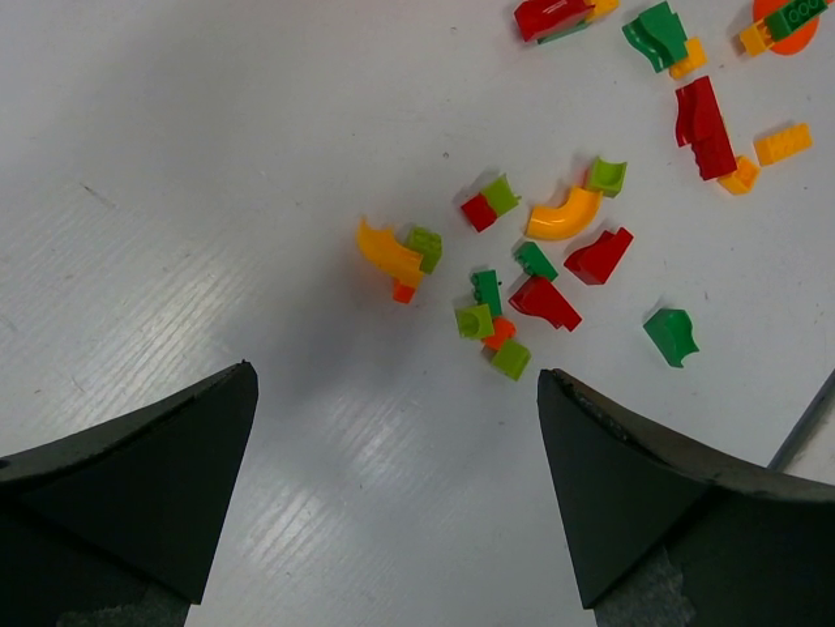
Moving straight along its axis, the tool tip reaches the level of the green brick at x=422, y=241 after 9.9cm.
The fingertips would draw level with the yellow brick at x=778, y=146 after a forward move of 19.3cm.
Aligning the TCP with the yellow brick at x=778, y=146 requires a shift to the right.
